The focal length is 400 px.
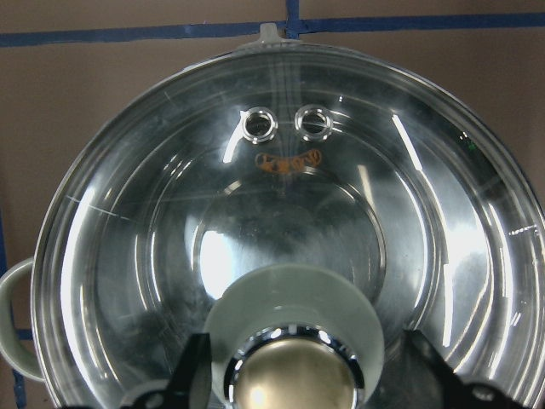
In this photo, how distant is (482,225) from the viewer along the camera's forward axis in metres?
0.194

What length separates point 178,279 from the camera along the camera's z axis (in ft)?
0.861

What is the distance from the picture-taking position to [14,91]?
306 mm

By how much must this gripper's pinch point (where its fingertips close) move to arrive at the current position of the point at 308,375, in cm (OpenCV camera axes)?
(-0.1, -0.5, -3.8)

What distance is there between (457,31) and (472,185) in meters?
0.164

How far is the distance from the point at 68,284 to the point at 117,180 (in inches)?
2.16

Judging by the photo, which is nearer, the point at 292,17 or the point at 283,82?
the point at 283,82

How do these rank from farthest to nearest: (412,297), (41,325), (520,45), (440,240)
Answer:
(520,45)
(412,297)
(440,240)
(41,325)

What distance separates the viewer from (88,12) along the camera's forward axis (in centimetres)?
29.7

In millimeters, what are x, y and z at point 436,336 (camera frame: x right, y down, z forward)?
(97, 78, 236)

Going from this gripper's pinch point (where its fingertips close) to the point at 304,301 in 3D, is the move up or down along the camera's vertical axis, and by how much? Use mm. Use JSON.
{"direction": "up", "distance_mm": 23}

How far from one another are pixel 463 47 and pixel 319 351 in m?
0.266

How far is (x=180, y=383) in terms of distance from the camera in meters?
0.111

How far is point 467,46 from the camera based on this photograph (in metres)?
0.293

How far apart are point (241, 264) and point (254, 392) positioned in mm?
154

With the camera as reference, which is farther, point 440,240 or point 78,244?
point 440,240

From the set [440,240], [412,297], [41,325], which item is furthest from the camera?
[412,297]

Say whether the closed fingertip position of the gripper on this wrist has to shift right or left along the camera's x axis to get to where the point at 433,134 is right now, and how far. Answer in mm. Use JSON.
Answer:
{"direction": "right", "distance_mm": 62}

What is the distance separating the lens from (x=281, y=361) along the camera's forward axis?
123 millimetres

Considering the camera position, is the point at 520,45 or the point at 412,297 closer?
the point at 412,297

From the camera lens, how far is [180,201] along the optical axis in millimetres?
251

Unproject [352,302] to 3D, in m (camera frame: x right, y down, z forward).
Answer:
(0.030, 0.037, 0.151)

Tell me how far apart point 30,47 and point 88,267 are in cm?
20.7

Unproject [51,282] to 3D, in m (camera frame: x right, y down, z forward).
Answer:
(-0.104, 0.036, 0.184)

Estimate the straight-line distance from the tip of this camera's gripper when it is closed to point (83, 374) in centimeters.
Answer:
11.4

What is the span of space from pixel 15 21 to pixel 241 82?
23.1cm

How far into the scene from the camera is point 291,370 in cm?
12.2
